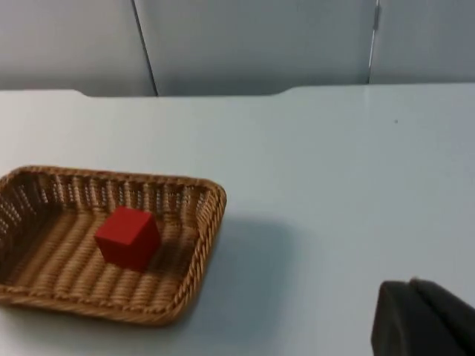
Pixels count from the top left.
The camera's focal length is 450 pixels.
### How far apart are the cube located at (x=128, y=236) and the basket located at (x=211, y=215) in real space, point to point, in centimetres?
About 9.6 cm.

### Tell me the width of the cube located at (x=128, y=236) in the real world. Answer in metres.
About 0.073 m.

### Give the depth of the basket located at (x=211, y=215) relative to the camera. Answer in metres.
About 0.501 m.

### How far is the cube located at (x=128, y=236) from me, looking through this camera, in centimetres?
About 50.4 cm.

